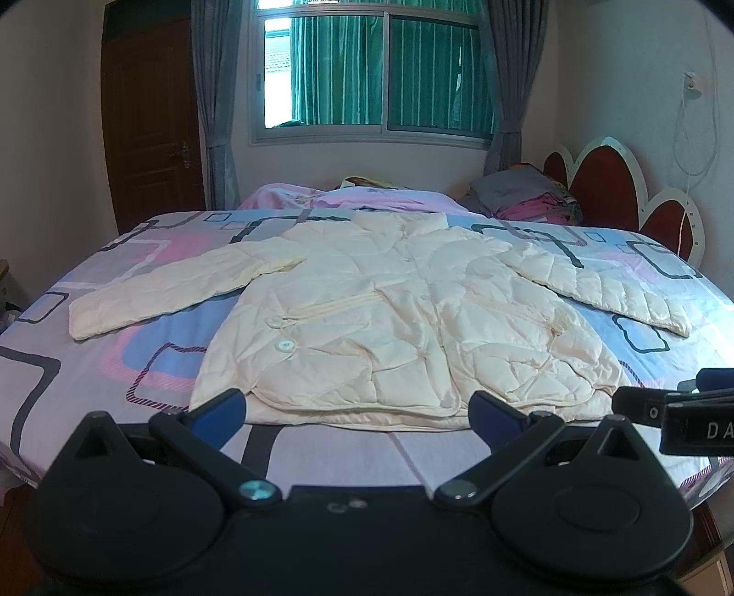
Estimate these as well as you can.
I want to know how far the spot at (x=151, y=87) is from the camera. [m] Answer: 1.655 metres
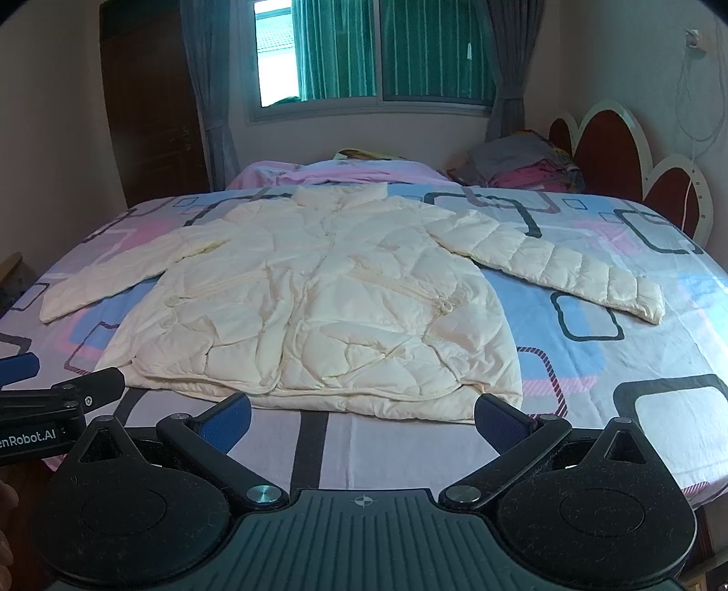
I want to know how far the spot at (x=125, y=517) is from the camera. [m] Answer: 0.042 metres
